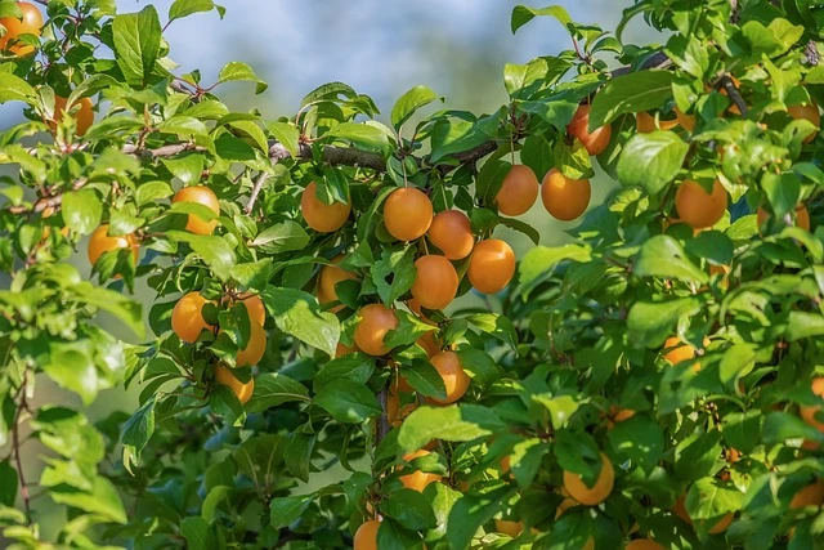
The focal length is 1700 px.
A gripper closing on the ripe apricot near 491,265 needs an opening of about 29 millimetres.
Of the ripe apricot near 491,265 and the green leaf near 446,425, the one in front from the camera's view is the green leaf.
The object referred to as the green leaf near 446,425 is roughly 50 millimetres long.
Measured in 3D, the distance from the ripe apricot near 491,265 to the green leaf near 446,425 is 218 millimetres.
